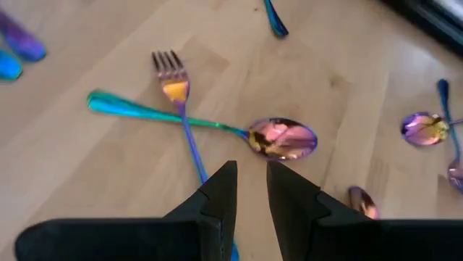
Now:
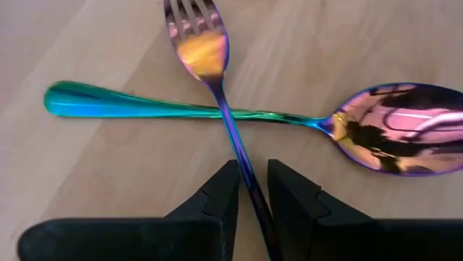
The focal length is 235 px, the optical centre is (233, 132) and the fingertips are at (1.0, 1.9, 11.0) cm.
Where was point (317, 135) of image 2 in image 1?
[240, 139]
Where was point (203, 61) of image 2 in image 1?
[175, 93]
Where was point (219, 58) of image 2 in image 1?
[184, 93]
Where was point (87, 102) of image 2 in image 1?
[113, 105]
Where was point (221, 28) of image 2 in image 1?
[185, 78]
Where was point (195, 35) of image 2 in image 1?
[171, 79]
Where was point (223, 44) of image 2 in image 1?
[186, 86]
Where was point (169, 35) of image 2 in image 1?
[157, 76]
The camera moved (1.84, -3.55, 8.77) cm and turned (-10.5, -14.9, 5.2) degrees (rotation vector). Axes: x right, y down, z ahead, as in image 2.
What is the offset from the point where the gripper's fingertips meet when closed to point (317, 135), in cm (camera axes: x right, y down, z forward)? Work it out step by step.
Same point in image 1: (240, 139)
Lens distortion: small
With the camera's turn undone = (240, 139) rotated by (10.5, 14.9, -5.2) degrees = (302, 91)
Disparity in y = 91 - 135 = -44 px
Pixels from centre = 91 - 132 = -41 px
Depth = (focal length * move down - pixels from centre * move ahead) / disparity = (235 * (-3.55) - (-41) * 8.77) / (-44) = (-834.25 - (-359.57)) / (-44) = -474.68 / (-44) = 10.8 cm
Right of the camera = (x - centre x) * depth / focal length = (317 - 233) * 10.8 / 235 = 3.9 cm
Down from the camera = (y - centre y) * depth / focal length = (135 - 132) * 10.8 / 235 = 0.1 cm
From the fingertips = (right, down, depth) - fingertips = (3.9, 0.1, 10.8) - (1.0, 1.9, 11.0) = (2.9, -1.8, -0.2) cm
Would closing now pinch that exact spot? maybe
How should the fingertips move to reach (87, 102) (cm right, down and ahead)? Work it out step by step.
Same point in image 1: (113, 105)
Lens distortion: small
With the camera's turn undone = (113, 105) rotated by (10.5, 14.9, -5.2) degrees = (176, 72)
Disparity in x = 176 - 87 = 89 px
Pixels from centre = 176 - 233 = -57 px
Depth = (focal length * move right - pixels from centre * move ahead) / disparity = (235 * 1.84 - (-57) * 8.77) / 89 = (432.4 - (-499.89)) / 89 = 932.29 / 89 = 10.5 cm
Right of the camera = (x - centre x) * depth / focal length = (87 - 233) * 10.5 / 235 = -6.5 cm
Down from the camera = (y - centre y) * depth / focal length = (102 - 132) * 10.5 / 235 = -1.3 cm
From the fingertips = (right, down, depth) - fingertips = (-6.5, -1.3, 10.5) - (1.0, 1.9, 11.0) = (-7.5, -3.2, -0.5) cm
Would closing now pinch that exact spot? no
